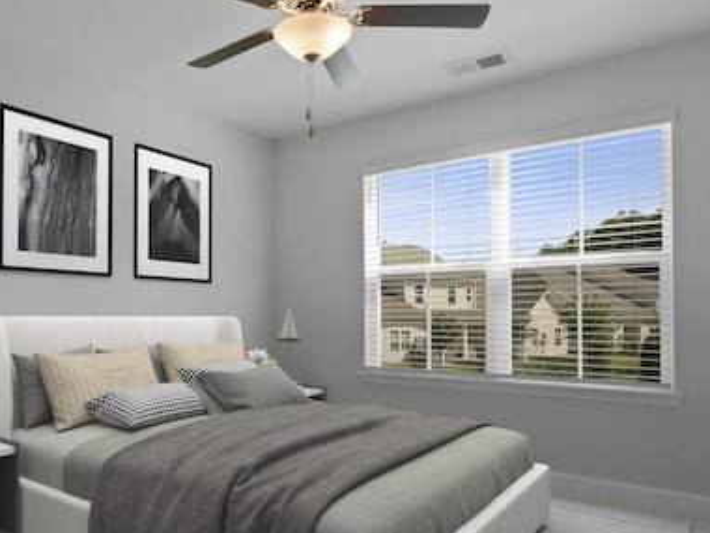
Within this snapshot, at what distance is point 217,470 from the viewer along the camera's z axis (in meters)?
1.95

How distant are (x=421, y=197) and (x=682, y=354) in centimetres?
199

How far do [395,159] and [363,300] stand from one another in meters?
1.12

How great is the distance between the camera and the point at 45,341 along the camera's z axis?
3.02 metres

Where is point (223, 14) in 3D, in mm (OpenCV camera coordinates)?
(-706, -1313, 3043)

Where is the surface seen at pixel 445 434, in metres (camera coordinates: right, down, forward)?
(0.41, 0.79, 2.68)

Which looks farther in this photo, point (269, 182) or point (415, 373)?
point (269, 182)

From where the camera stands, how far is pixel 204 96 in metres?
4.15

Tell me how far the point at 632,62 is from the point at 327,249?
240cm

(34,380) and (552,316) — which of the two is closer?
(34,380)

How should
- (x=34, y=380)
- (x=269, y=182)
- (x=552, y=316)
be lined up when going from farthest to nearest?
(x=269, y=182), (x=552, y=316), (x=34, y=380)

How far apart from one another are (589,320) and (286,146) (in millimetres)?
2845

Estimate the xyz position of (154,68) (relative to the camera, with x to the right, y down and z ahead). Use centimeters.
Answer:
(-131, -127, 364)

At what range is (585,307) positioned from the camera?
3.95 m

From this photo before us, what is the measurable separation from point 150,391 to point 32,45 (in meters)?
2.18

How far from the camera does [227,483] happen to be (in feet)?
6.09

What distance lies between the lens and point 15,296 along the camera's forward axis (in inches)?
120

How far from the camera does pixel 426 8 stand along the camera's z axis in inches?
92.7

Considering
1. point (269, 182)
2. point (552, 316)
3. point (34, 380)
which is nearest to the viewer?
point (34, 380)

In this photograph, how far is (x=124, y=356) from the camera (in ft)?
10.4

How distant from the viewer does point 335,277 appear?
4.84 m

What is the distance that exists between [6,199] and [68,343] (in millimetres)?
896

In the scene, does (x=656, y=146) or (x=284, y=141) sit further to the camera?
(x=284, y=141)
